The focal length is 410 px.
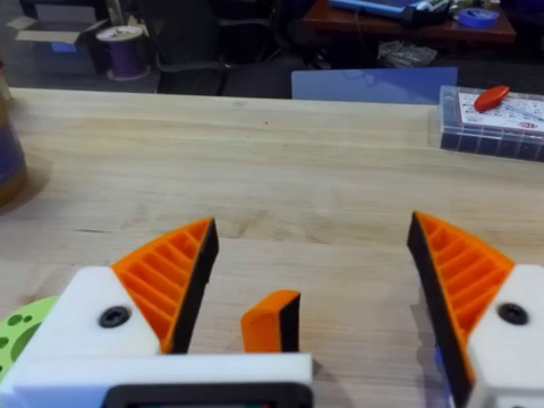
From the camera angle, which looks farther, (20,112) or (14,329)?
(20,112)

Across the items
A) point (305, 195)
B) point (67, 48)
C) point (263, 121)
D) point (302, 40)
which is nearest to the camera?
point (305, 195)

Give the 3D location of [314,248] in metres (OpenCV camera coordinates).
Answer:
(0.041, 0.043, 0.396)

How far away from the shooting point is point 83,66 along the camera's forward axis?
300.1 cm

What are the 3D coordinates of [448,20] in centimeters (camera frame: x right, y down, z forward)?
(56.8, -59.2, 128.5)

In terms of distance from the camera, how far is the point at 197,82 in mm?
1523

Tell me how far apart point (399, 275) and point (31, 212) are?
381 millimetres

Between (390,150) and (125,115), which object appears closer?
(390,150)

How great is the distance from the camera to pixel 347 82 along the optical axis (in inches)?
59.02

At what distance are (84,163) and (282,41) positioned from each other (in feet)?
5.731

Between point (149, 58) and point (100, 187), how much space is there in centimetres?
289.7

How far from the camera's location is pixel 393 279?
363 mm

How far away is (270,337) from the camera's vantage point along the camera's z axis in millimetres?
261

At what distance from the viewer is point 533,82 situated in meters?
2.647

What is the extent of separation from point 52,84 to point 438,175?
10.055 ft

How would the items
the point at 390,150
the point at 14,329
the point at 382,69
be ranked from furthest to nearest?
the point at 382,69 > the point at 390,150 > the point at 14,329

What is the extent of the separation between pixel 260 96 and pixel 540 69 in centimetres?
239.1

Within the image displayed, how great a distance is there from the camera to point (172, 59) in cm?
152.3

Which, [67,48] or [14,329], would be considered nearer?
[14,329]

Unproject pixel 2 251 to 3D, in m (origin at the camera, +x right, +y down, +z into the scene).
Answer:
(-0.252, 0.044, 0.413)

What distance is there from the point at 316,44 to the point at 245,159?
5.991 feet

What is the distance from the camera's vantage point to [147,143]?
55.6 cm

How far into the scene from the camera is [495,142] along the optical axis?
1.621 ft
